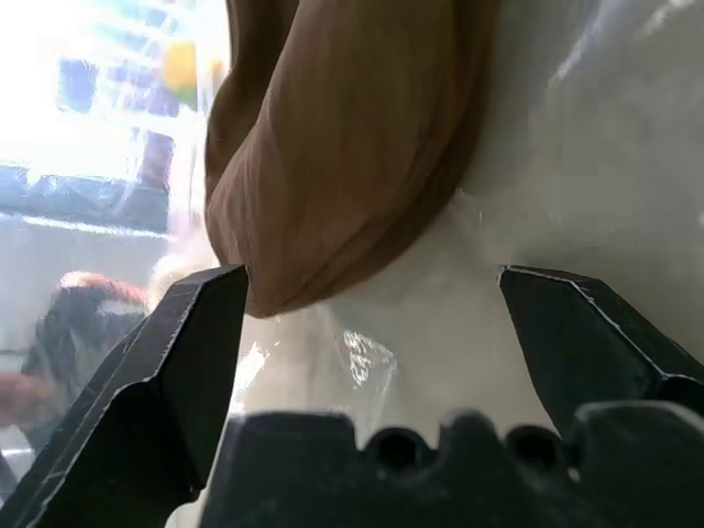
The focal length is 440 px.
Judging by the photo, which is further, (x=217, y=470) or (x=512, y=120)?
(x=512, y=120)

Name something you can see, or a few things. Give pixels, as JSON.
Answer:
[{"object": "soft brown fabric cap", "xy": [342, 144]}]

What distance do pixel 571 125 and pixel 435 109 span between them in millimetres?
29

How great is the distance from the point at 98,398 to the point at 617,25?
10.8 cm

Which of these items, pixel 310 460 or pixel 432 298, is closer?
pixel 310 460

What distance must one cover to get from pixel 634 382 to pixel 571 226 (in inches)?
1.63

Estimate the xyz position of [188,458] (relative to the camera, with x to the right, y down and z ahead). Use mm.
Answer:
(-24, 30, 65)

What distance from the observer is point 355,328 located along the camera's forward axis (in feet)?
0.523

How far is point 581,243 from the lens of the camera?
94 millimetres

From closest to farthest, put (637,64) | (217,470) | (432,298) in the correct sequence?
(217,470)
(637,64)
(432,298)

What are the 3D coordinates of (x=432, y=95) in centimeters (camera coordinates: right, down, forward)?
(1.8, -3.5, 9.0)

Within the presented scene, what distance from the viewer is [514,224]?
0.345ft

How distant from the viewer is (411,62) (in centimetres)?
9.1

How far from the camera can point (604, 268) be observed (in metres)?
0.091

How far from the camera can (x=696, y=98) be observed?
7.4 centimetres

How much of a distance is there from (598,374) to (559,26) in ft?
0.228

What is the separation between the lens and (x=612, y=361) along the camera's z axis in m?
0.068

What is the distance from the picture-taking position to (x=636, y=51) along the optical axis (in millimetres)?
80
